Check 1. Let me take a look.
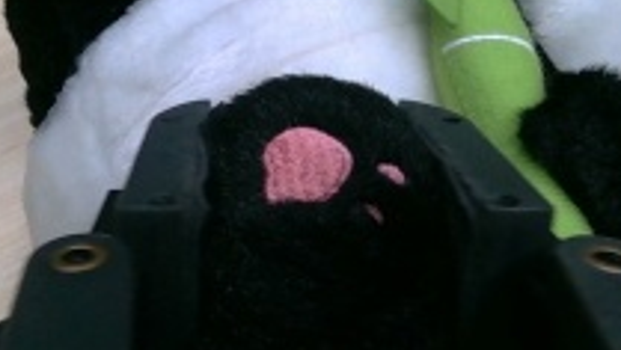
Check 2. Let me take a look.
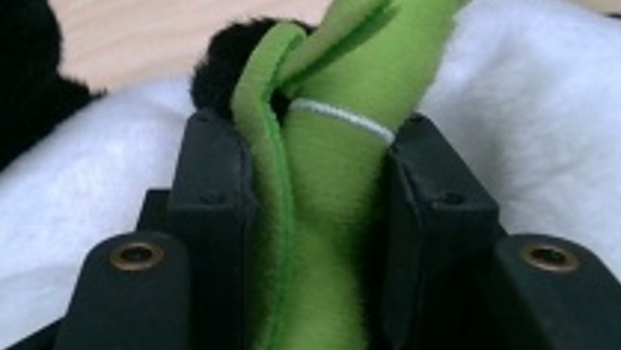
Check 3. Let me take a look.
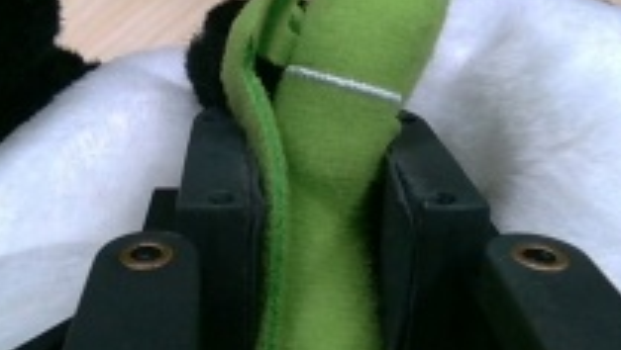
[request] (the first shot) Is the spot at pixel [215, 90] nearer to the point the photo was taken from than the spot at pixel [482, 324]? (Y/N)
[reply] N
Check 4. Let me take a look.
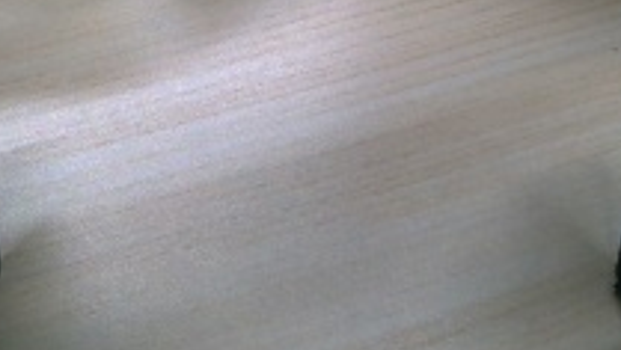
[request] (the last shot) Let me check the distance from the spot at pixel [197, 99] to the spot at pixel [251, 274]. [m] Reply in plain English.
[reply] Looks like 0.041 meters.
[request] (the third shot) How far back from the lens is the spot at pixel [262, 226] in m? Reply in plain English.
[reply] 0.080 meters from the camera.
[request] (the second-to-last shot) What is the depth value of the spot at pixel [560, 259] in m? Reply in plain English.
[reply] It's about 0.072 meters away.
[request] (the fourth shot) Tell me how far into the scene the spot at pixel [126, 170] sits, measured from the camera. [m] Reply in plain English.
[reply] 0.136 meters, roughly.
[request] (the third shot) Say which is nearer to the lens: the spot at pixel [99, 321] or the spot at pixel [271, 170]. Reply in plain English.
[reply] The spot at pixel [99, 321] is nearer.
